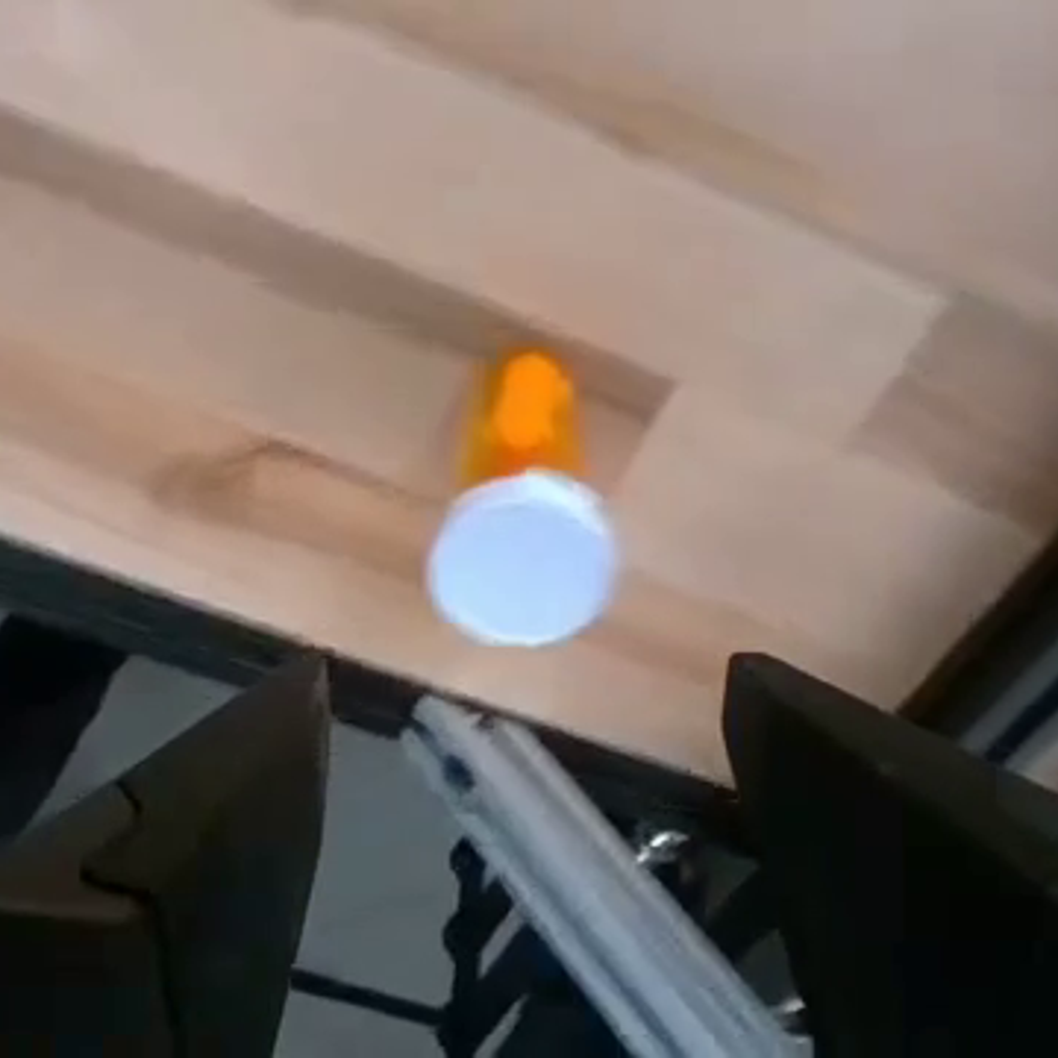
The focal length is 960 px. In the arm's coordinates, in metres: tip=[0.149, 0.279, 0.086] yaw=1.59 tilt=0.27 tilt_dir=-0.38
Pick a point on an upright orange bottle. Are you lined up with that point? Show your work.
Upright orange bottle: pixel (518, 515)
Where the gripper would land: (551, 526)
Error right in the picture ≈ -0.005 m
Error up in the picture ≈ 0.001 m
Picture right, in the arm's axes = (cos(yaw), sin(yaw)) = (cos(1.59), sin(1.59)) = (-0.019, 1.000)
Picture up, in the arm's axes = (-sin(yaw), cos(yaw)) = (-1.000, -0.019)
Move = error right × picture right + error up × picture up = -0.005 × (-0.019, 1.000) + 0.001 × (-1.000, -0.019) = (-0.001, -0.005) m
New position = tip + move = (0.149, 0.279) + (-0.001, -0.005) = (0.148, 0.274) m
Distance to move = √((-0.001)² + (-0.005)²) = 0.005 m
Lined up (within 0.02 m)? 0.005 < 0.02, so yes
